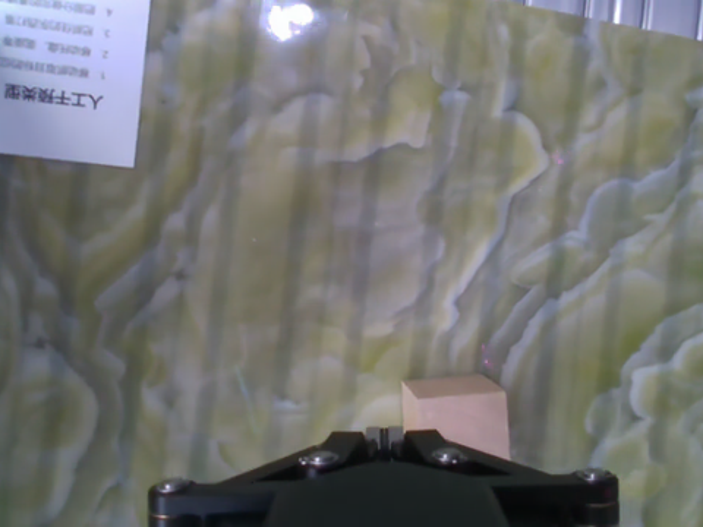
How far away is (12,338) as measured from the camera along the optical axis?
1.223 feet

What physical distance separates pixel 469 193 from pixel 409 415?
0.135 m

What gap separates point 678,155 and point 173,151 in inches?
12.12

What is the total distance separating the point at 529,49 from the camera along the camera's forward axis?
397mm

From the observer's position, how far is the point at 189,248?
380 mm

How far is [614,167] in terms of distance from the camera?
40.3 centimetres

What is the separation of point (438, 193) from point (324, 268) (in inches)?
3.21

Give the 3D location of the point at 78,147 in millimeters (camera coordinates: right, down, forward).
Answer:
(-148, -64, 373)

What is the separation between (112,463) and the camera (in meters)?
0.379

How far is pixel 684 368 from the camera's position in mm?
410

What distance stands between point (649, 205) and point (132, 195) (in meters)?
0.310

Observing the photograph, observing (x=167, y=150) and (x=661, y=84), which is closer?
(x=167, y=150)

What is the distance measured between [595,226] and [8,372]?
1.139 ft

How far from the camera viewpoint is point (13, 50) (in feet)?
1.211

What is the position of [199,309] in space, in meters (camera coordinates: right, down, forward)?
(-0.085, 0.026, 0.381)

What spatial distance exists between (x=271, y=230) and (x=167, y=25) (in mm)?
127

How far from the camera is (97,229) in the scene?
376mm

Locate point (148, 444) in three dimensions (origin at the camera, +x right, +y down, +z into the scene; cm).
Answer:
(-11.3, 10.1, 38.0)

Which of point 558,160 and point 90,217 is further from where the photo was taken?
point 558,160

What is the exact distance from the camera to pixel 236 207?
38.2 cm

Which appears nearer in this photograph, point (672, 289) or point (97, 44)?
point (97, 44)
